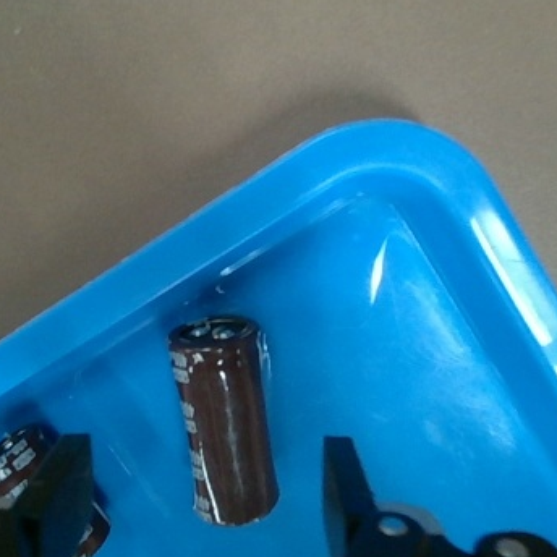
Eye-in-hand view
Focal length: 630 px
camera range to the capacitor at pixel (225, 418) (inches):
7.4
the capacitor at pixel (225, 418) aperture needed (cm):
2.4
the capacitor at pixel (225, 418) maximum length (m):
0.065
